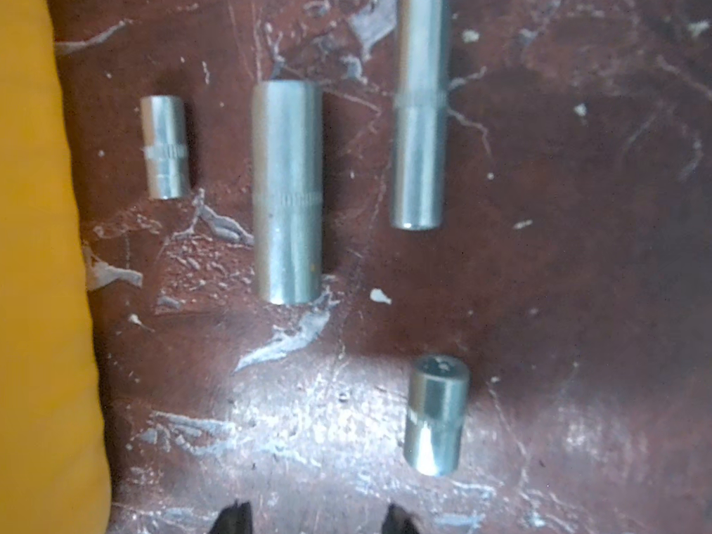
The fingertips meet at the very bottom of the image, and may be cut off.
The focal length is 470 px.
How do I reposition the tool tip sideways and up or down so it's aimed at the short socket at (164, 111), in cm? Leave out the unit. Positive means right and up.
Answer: -3.8, 6.6
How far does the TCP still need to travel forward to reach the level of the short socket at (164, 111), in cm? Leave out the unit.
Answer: 5.9
